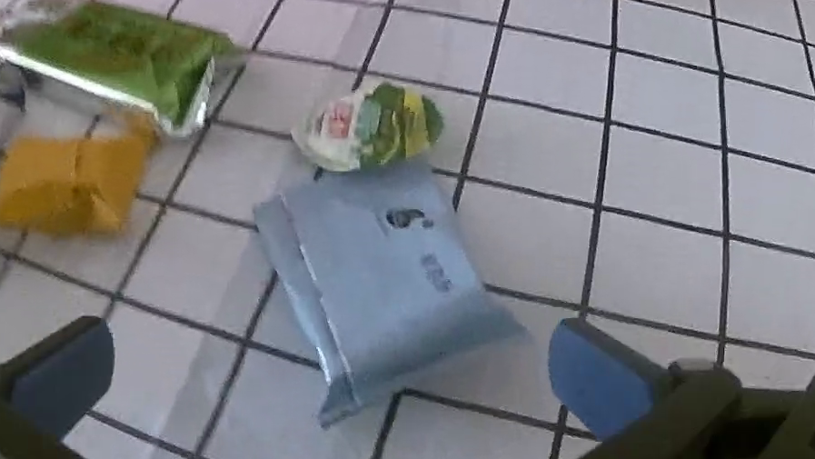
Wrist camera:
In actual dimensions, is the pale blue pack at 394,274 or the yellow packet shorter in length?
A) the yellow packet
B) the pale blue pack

A

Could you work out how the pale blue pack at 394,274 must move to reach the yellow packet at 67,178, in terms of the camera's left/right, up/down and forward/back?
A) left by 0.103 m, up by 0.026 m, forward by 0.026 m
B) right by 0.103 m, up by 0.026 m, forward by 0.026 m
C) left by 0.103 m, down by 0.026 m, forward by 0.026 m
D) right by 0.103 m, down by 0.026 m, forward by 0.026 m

A

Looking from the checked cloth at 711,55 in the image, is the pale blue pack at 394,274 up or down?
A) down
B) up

A

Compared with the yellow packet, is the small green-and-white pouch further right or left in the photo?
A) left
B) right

B

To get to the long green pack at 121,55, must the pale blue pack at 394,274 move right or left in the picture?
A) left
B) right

A

